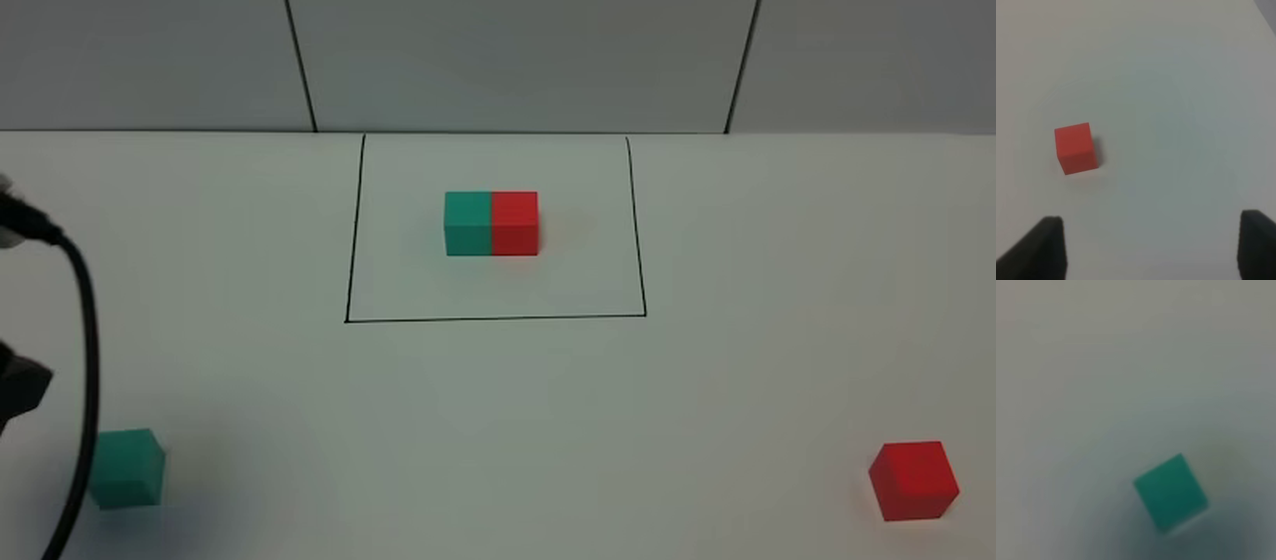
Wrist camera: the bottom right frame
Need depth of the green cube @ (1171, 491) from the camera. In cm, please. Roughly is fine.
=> Around 34 cm
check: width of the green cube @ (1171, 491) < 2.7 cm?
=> No
